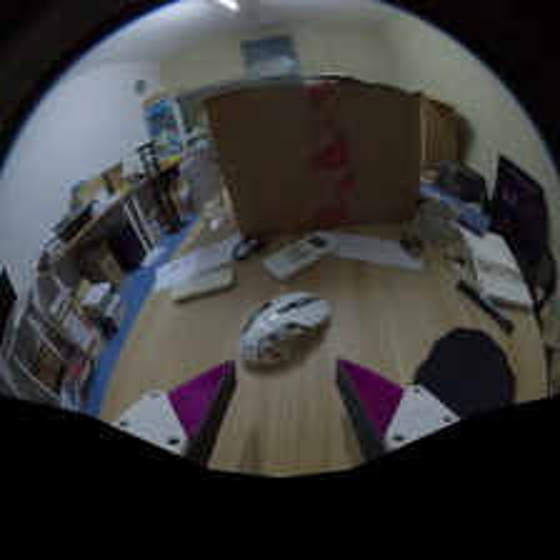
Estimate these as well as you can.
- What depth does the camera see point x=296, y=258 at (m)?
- 0.367 meters
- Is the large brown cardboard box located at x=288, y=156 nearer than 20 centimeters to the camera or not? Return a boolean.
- False
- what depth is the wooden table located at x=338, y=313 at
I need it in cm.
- 29.3 centimeters
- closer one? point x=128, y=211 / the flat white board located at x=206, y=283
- The flat white board located at x=206, y=283
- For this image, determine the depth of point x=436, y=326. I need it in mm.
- 240 millimeters
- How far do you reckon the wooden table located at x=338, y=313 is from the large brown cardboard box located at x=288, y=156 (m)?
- 0.275 meters
